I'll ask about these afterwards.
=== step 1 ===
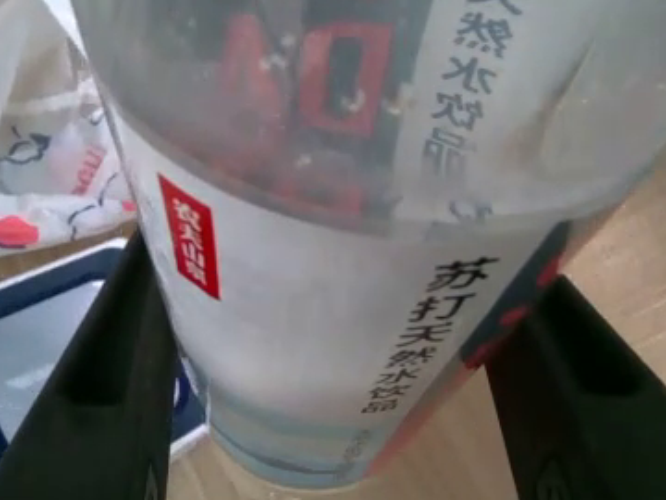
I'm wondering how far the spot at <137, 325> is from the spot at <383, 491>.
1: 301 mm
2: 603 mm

1

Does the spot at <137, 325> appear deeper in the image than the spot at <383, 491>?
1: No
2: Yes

1

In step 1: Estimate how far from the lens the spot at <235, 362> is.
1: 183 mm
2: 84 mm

2

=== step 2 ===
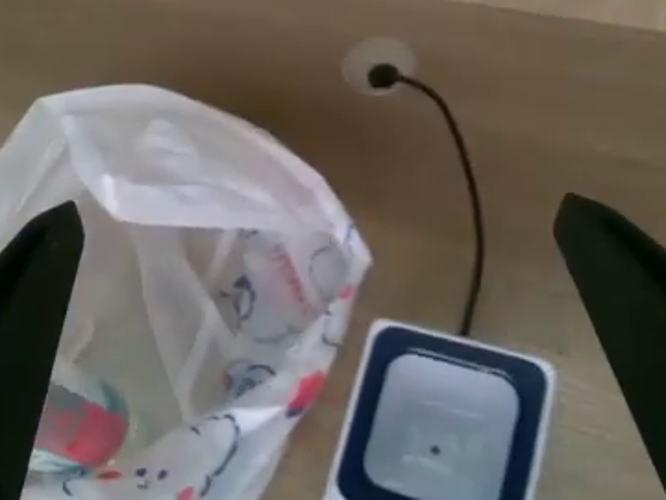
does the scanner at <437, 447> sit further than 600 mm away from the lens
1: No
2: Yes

1

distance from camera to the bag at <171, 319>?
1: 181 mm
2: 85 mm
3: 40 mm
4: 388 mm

4

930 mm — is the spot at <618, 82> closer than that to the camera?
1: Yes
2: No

1

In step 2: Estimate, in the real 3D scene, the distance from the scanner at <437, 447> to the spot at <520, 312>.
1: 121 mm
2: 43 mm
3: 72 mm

1

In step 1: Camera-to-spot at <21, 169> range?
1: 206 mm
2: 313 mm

2

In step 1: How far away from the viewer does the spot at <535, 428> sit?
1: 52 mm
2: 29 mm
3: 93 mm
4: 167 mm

3

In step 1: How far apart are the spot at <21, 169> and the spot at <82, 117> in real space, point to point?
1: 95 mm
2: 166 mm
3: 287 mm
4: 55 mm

4

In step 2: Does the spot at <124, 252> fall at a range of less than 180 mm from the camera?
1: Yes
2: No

2

